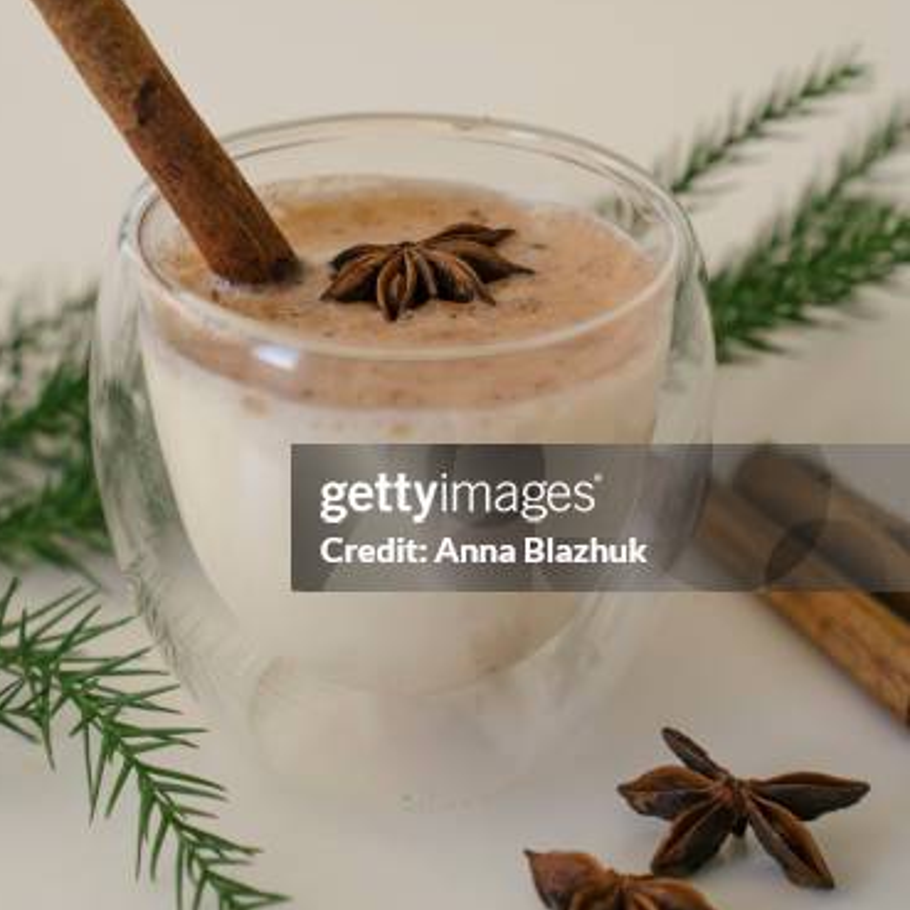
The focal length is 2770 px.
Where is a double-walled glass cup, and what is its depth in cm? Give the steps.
Location: (289, 390)
Edges: (274, 770), (506, 124)
Apparent size = sqrt((506 - 274)^2 + (770 - 124)^2) = 686 px
Real size ≈ 9.7 cm
Depth = focal length * real size / apparent size = 2770 * 9.7 / 686 = 39.2 cm
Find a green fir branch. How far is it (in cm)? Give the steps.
Location: (758, 124)
Edges: (664, 183), (859, 60)
Apparent size = sqrt((859 - 664)^2 + (183 - 60)^2) = 231 px
Real size ≈ 4.0 cm
Depth = focal length * real size / apparent size = 2770 * 4.0 / 231 = 48.0 cm
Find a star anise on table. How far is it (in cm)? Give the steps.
Location: (738, 810)
Edges: (620, 792), (859, 800)
Apparent size = sqrt((859 - 620)^2 + (800 - 792)^2) = 239 px
Real size ≈ 3.2 cm
Depth = focal length * real size / apparent size = 2770 * 3.2 / 239 = 37.1 cm
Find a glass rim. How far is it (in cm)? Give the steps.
Location: (435, 124)
Edges: (119, 247), (686, 218)
Apparent size = sqrt((686 - 119)^2 + (247 - 218)^2) = 568 px
Real size ≈ 8.4 cm
Depth = focal length * real size / apparent size = 2770 * 8.4 / 568 = 41.0 cm
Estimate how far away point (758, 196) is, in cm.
54.1
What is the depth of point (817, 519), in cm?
41.9
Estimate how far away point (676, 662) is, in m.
0.41
